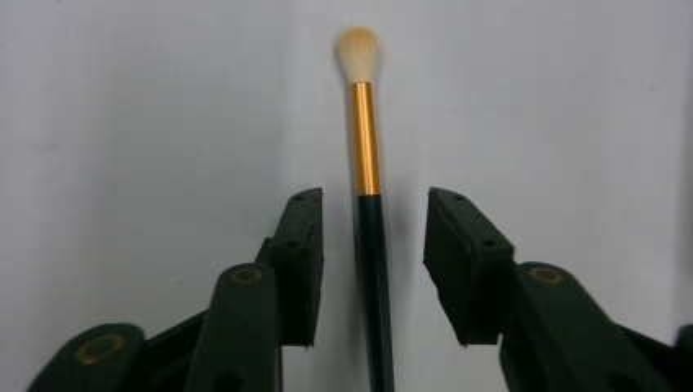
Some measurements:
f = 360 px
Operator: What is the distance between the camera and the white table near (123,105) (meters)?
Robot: 0.10
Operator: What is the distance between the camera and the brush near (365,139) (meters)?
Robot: 0.11
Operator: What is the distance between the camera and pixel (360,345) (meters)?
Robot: 0.12
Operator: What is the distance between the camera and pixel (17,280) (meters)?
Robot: 0.10
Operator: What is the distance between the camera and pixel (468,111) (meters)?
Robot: 0.12
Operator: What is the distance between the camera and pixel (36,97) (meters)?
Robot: 0.10
